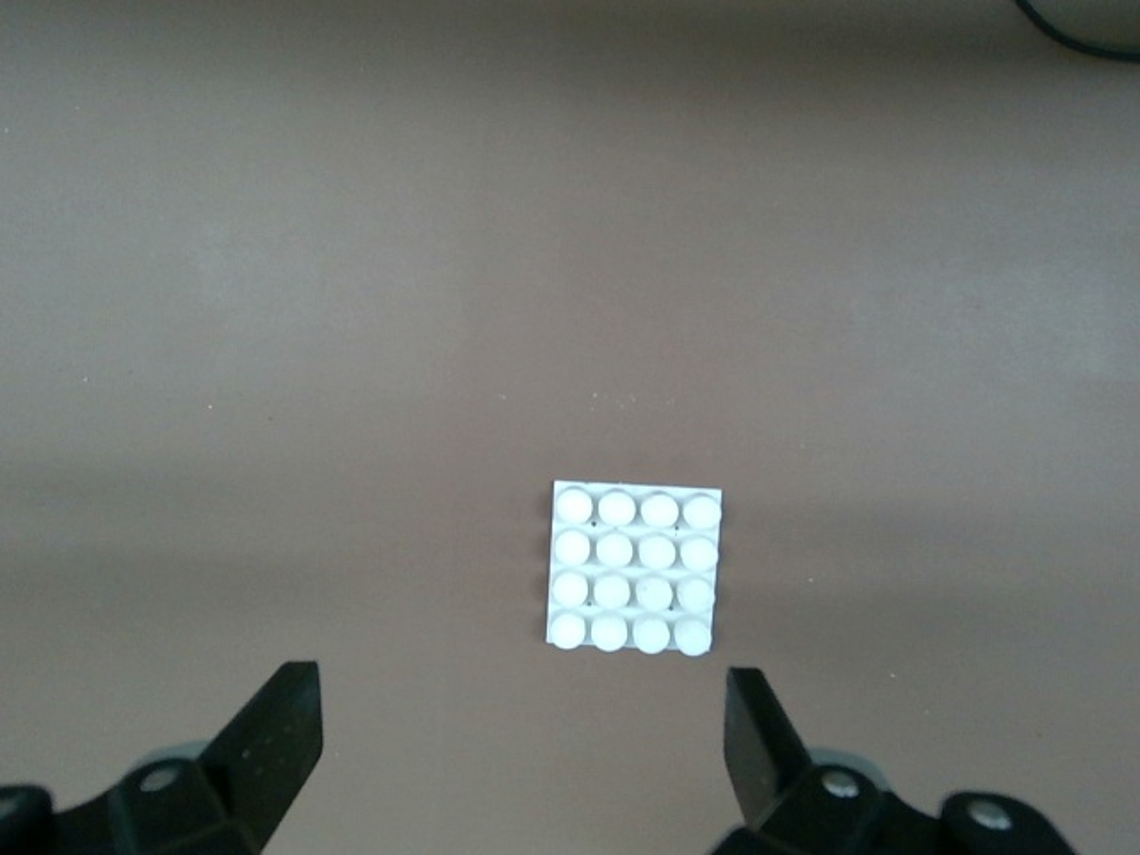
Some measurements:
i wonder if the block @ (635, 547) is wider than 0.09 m yes
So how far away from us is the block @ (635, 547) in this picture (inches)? 20.6 in
